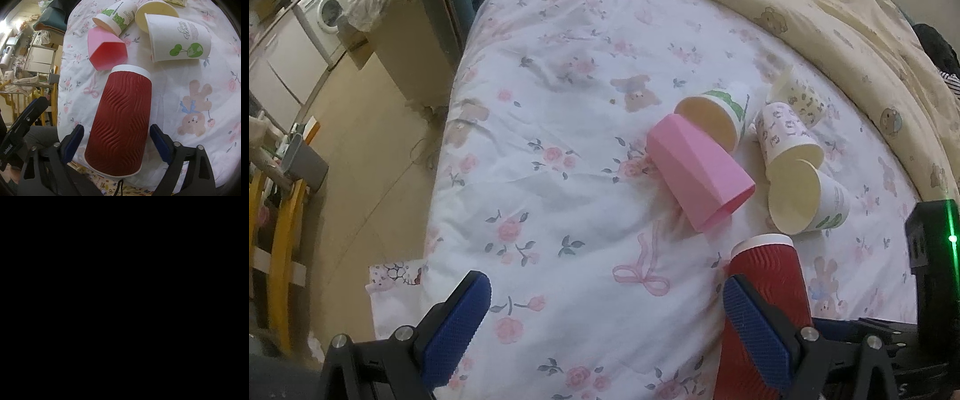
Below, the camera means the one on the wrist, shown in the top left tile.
Prompt: How far is the red ribbed paper cup at <122, 120> from me, looking through this camera?
Response: 0.087 m

Prompt: What depth would a depth sensor at the camera report for the floral bed sheet at <173, 90>?
Response: 0.112 m

Prompt: Is the point at <84, 59> set back farther from the camera than the point at <151, 24>?
Response: Yes

Prompt: In terms of distance from the camera, does the point at <109, 114> exceed the point at <75, 86>?
Response: No

Prompt: I want to know how far the point at <39, 83> is from the camera.
Response: 1.056 m

Prompt: Figure out whether the point at <160, 104> or the point at <83, 173> is nearer the camera.
Response: The point at <160, 104>

